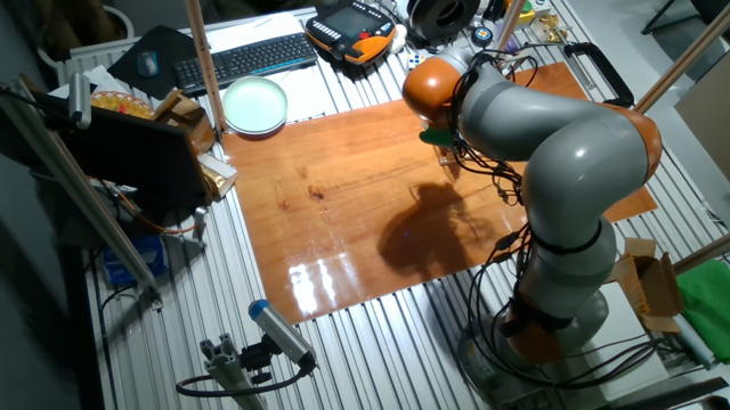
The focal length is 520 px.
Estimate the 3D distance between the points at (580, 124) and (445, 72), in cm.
33.2
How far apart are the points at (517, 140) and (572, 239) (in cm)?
18.6
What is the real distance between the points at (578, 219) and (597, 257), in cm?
11.8
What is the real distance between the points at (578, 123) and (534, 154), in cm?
8.4
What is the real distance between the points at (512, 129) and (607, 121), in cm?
15.2
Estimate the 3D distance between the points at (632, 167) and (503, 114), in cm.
22.1
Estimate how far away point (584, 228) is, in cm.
75.4
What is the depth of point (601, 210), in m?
0.738
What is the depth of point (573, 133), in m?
0.736
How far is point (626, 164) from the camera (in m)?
0.710
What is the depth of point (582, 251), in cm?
79.5
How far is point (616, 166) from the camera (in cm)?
70.5
